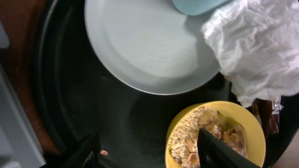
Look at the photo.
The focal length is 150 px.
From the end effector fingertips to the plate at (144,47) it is 133 millimeters.
